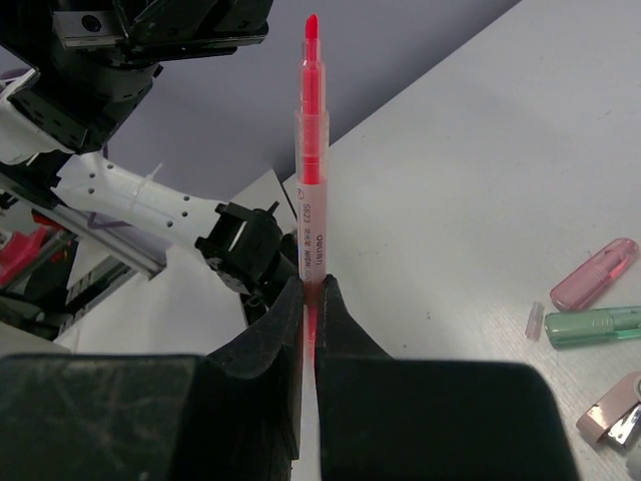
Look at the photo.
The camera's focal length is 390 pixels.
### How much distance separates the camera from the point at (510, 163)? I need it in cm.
Around 47 cm

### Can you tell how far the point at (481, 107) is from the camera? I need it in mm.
Around 550 mm

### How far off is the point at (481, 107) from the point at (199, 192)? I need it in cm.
Around 50 cm

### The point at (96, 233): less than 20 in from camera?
No

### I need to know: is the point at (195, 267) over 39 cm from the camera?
Yes

